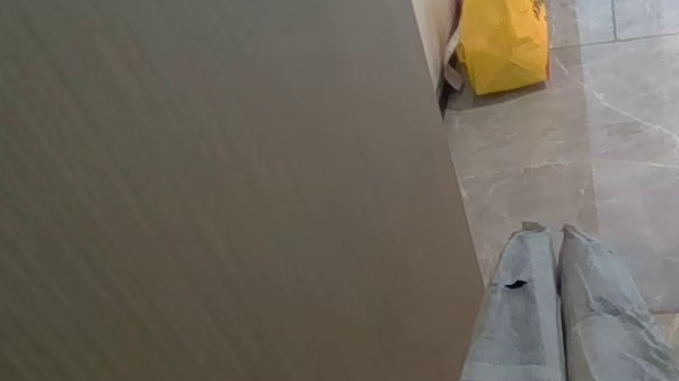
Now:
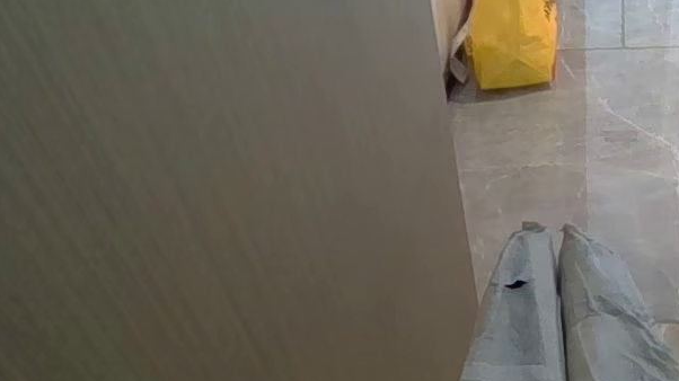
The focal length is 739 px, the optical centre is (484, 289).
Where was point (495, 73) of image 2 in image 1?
[490, 78]
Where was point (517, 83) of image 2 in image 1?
[512, 86]
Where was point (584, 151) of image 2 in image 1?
[585, 147]
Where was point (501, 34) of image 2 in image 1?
[492, 38]
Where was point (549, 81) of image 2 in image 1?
[544, 81]
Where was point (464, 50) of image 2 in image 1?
[456, 57]
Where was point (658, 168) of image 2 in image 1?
[660, 158]
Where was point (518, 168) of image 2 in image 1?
[520, 170]
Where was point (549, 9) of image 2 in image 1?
[538, 9]
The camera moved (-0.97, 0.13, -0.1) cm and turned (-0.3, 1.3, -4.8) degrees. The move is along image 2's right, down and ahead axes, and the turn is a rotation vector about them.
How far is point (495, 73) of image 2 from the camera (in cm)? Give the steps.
In image 1: (490, 78)
Lens distortion: small
With the camera's turn undone = (490, 78) rotated by (0.3, -1.3, 4.8) degrees = (491, 74)
Disparity in x = 491 - 495 = -4 px, too small to triangulate
Estimated depth ≈ 149.5 cm
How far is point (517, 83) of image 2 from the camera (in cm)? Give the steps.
In image 1: (512, 86)
Lens distortion: small
With the camera's turn undone = (512, 86) rotated by (0.3, -1.3, 4.8) degrees = (512, 84)
Disparity in x = 512 - 517 = -5 px, too small to triangulate
Estimated depth ≈ 151.7 cm
